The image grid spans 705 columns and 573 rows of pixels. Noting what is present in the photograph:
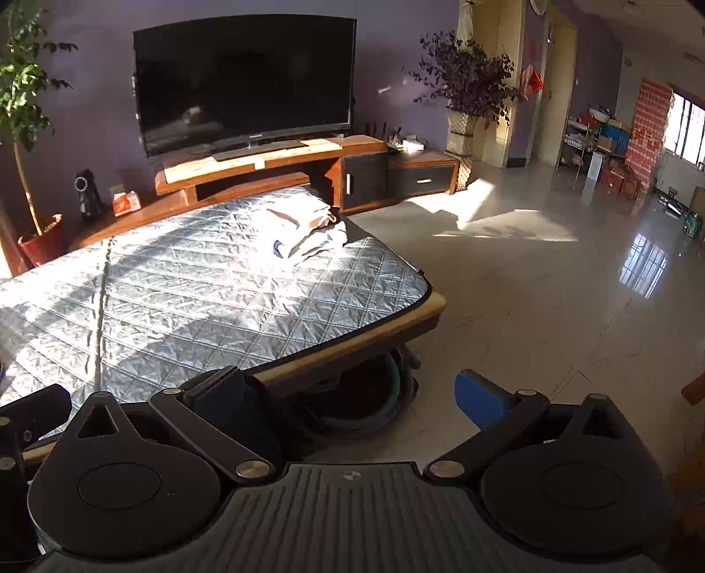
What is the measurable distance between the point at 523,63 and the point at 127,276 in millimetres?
3386

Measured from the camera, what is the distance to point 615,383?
2.859 ft

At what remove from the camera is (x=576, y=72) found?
265.2cm

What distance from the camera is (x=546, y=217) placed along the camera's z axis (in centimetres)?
193.9

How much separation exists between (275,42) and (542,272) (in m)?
1.645

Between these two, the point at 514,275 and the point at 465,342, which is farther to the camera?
the point at 514,275

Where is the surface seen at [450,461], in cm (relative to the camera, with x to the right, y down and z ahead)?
(2.0, 3.3, 5.8)

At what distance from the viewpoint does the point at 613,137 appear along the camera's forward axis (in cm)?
302.5

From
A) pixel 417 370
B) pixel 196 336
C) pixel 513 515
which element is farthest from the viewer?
pixel 417 370

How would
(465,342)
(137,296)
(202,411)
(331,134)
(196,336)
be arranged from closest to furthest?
(202,411)
(196,336)
(137,296)
(465,342)
(331,134)

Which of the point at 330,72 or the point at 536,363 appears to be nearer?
the point at 536,363

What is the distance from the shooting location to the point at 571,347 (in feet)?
3.338

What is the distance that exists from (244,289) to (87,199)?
1189 mm

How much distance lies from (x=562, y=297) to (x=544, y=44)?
2.964 metres

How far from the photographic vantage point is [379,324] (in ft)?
1.765

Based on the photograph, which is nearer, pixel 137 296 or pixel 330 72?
pixel 137 296

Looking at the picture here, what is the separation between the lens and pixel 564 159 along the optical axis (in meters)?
3.357

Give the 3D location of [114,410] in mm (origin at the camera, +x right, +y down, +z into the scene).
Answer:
(-63, 30, 67)

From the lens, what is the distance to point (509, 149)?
9.049 ft

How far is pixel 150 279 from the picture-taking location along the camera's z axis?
61.0cm

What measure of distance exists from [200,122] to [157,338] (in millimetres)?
1142

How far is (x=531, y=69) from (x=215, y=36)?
9.452ft

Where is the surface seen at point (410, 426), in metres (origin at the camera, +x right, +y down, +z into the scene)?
(0.143, 0.318, 0.754)
